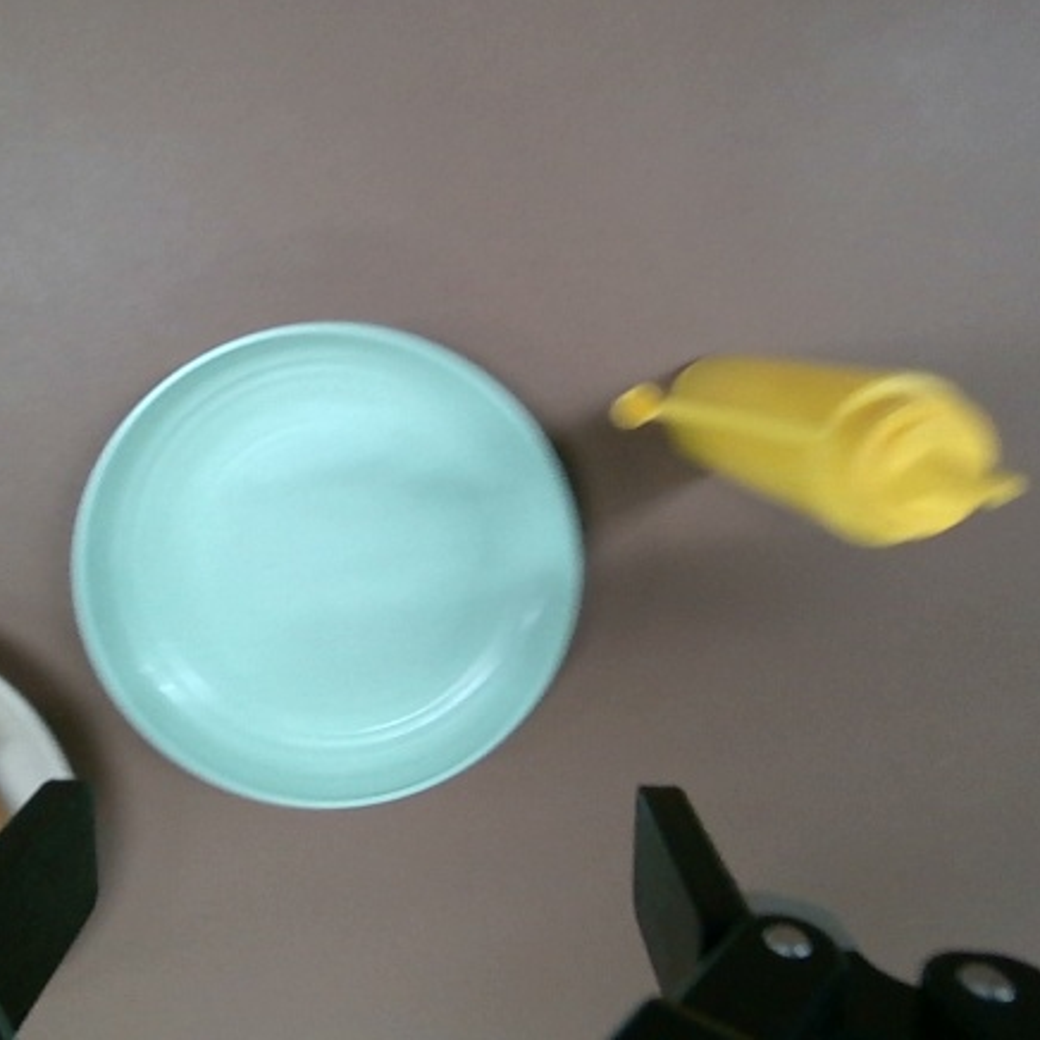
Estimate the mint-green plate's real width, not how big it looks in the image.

roughly 200 mm

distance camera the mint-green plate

Looks like 386 mm.

